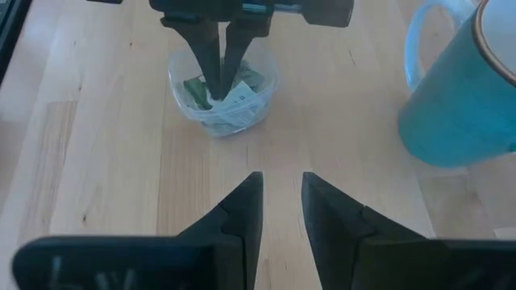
How far apart are the jaw tips and the mug? The gap is 150 mm.
